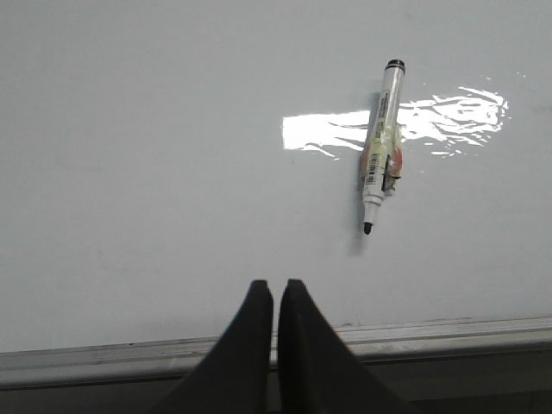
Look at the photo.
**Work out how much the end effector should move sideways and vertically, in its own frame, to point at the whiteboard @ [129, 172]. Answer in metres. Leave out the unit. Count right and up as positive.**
[-0.105, -0.026]

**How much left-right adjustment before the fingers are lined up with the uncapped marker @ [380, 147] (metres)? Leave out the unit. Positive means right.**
0.076

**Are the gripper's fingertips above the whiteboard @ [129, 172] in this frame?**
no

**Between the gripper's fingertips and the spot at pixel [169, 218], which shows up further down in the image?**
the gripper's fingertips

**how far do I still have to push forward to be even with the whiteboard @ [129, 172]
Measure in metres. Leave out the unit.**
0.203

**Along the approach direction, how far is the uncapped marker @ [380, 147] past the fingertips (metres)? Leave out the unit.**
0.192

